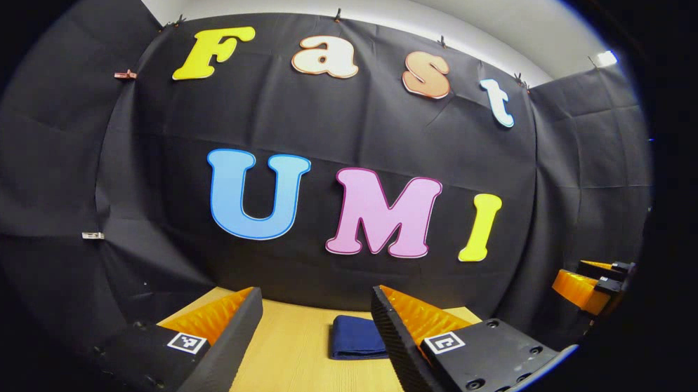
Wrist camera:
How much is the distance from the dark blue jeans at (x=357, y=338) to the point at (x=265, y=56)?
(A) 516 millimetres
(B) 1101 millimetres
(B)
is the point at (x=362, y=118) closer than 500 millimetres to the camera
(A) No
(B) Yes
(A)
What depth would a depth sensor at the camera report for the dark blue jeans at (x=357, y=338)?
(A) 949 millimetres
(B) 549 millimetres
(B)
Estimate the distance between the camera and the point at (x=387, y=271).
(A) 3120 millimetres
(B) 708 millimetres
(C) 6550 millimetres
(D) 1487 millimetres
(B)
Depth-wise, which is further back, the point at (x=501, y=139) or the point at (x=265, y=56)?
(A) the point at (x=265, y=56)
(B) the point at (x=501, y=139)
(B)
